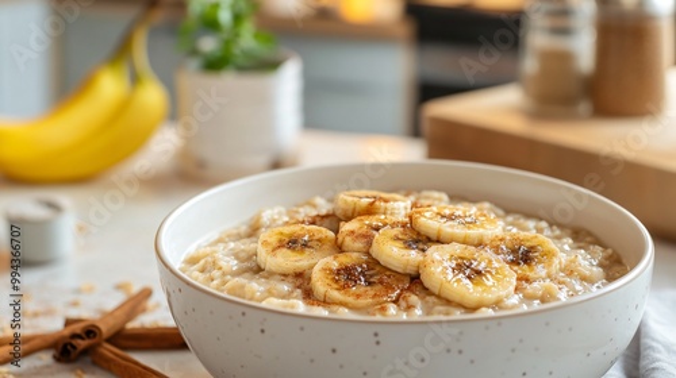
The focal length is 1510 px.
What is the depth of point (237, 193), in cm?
59.5
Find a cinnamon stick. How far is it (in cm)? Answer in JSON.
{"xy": [99, 327], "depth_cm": 57.5}
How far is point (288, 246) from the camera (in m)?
0.532
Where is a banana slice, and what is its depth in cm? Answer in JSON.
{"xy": [356, 281], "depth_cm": 50.6}
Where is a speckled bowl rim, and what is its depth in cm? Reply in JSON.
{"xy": [460, 317], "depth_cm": 46.5}
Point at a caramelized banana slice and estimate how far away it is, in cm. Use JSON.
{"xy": [467, 276], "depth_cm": 50.1}
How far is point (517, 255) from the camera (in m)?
0.529
